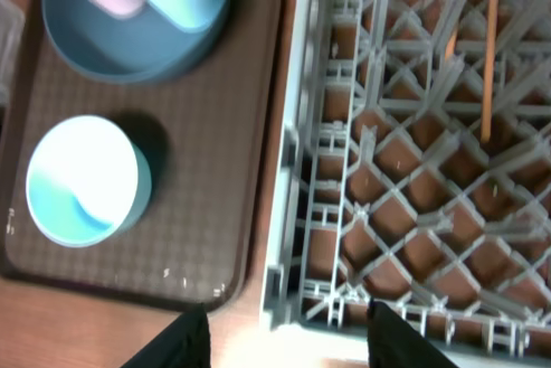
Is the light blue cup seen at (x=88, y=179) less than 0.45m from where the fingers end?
Yes
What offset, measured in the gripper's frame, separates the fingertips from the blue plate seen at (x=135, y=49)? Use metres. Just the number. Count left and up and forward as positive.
0.159, 0.057, 0.348
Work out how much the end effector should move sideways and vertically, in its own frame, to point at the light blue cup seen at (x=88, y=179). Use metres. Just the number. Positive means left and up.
0.203, -0.067
